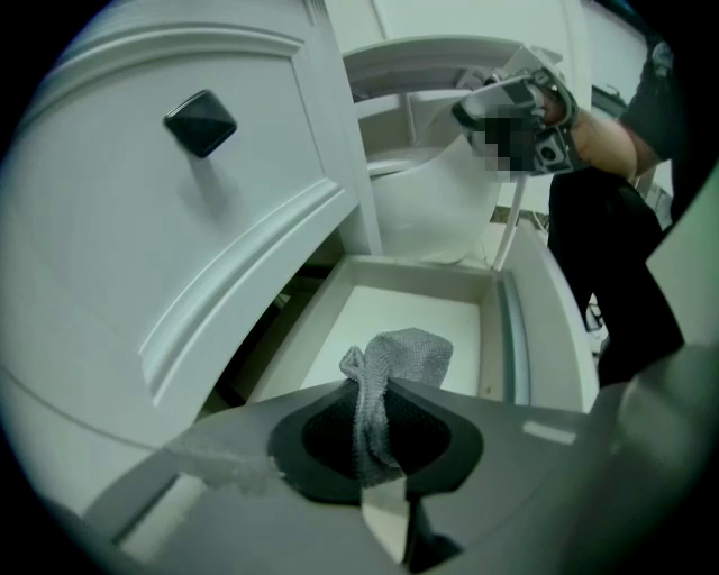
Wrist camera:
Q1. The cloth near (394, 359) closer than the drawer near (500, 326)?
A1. Yes

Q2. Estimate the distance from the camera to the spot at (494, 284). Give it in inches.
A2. 7.1 inches

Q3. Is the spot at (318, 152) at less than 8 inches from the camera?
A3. Yes

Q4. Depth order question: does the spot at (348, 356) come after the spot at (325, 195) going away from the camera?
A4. No

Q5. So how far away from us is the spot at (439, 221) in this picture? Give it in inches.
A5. 20.8 inches

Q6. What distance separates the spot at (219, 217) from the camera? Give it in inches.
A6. 2.9 inches

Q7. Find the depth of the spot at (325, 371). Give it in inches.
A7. 8.3 inches

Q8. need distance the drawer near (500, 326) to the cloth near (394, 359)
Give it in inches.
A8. 4.9 inches

